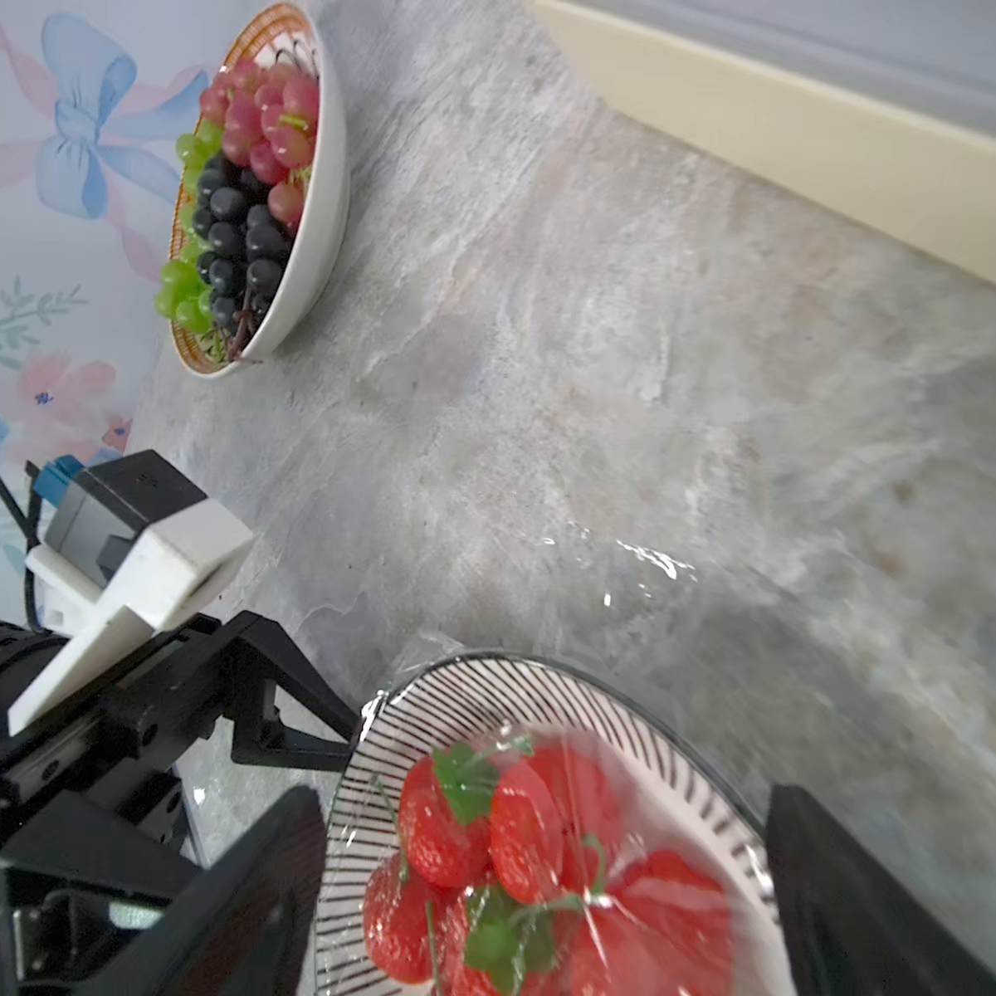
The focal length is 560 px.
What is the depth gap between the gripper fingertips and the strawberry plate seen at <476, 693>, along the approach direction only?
0.071 metres more.
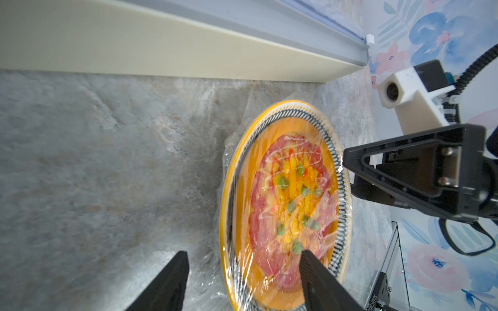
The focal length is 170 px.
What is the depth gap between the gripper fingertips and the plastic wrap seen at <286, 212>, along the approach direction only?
0.063 metres more.
